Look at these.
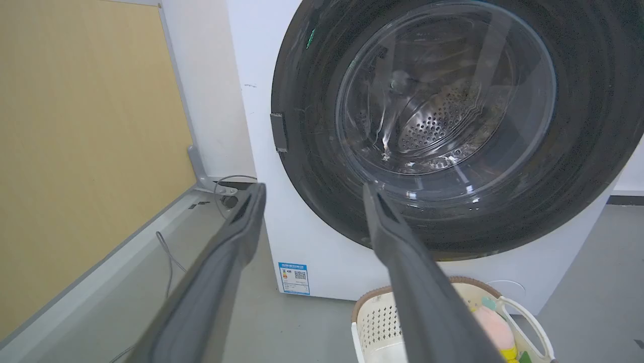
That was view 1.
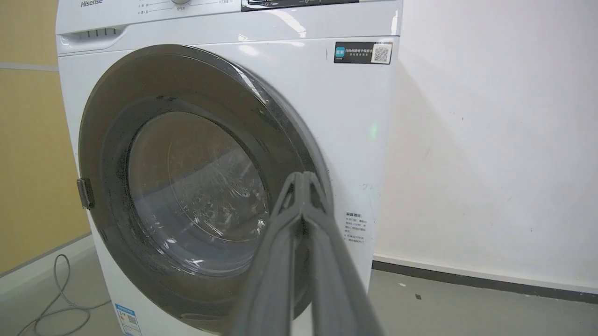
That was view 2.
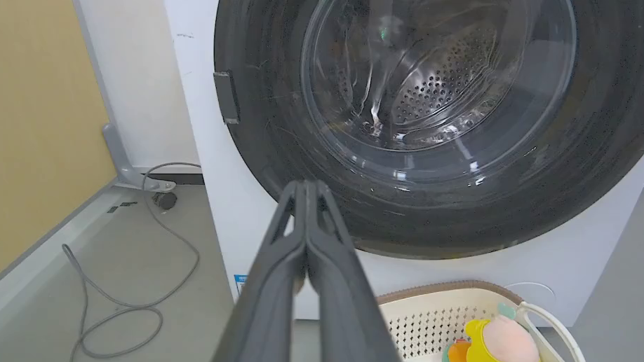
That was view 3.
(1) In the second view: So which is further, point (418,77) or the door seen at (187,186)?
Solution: point (418,77)
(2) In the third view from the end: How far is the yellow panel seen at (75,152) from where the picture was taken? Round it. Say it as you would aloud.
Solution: sixty-two centimetres
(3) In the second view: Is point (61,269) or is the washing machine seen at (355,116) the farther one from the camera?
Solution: point (61,269)
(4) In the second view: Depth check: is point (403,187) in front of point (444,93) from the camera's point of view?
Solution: no
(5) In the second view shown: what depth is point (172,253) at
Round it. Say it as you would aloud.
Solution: forty-six centimetres
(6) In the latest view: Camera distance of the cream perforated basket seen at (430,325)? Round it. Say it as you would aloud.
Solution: fifty-seven centimetres
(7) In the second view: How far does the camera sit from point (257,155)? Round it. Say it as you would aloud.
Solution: thirty-one centimetres
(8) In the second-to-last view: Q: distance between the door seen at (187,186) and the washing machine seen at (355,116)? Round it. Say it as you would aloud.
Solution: thirty-six centimetres
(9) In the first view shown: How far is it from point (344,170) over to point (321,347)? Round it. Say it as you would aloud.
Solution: forty-one centimetres
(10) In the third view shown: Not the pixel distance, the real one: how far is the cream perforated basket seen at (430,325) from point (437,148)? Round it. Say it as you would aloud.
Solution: thirty centimetres
